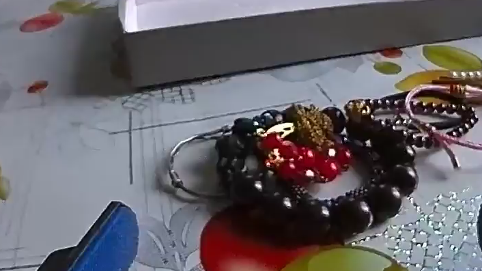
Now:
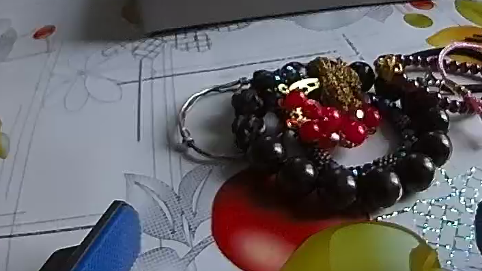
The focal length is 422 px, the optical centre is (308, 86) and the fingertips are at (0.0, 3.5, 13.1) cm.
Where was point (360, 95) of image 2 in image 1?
[332, 137]
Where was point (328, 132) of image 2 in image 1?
[303, 169]
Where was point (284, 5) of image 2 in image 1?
[261, 59]
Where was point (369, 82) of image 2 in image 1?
[340, 125]
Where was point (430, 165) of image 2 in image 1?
[398, 194]
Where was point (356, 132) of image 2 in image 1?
[329, 169]
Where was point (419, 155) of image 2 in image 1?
[387, 186]
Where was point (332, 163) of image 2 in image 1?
[307, 196]
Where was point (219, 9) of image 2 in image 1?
[201, 64]
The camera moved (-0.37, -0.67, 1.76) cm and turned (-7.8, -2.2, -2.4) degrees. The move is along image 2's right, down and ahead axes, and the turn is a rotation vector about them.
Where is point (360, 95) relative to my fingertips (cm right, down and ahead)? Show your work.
In image 1: (332, 137)
Lens distortion: too large to triangulate
Depth by eye ≈ 18.0 cm
Right of the camera = (x - centre x) * depth / focal length = (360 - 308) * 18.0 / 422 = 2.2 cm
Down from the camera = (y - centre y) * depth / focal length = (95 - 86) * 18.0 / 422 = 0.4 cm
Offset = (right, down, depth) - fingertips = (2.2, 0.4, 18.0) - (0.0, 3.5, 13.1) = (2.2, -3.1, 4.9) cm
Between the fingers? no
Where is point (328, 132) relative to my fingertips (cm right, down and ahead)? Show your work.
In image 1: (303, 169)
Lens distortion: small
Without the rotation = (303, 169) rotated by (7.8, 2.2, 2.4) degrees = (317, 111)
Parallax in y = 111 - 132 = -21 px
Pixels from centre = 111 - 86 = 25 px
Depth = (focal length * move down - pixels from centre * move ahead) / parallax = (422 * (-0.67) - 25 * 1.76) / (-21) = (-282.74 - 44) / (-21) = -326.74 / (-21) = 15.6 cm
Right of the camera = (x - centre x) * depth / focal length = (328 - 308) * 15.6 / 422 = 0.7 cm
Down from the camera = (y - centre y) * depth / focal length = (132 - 86) * 15.6 / 422 = 1.7 cm
Offset = (right, down, depth) - fingertips = (0.7, 1.7, 15.6) - (0.0, 3.5, 13.1) = (0.7, -1.8, 2.5) cm
Between the fingers? no
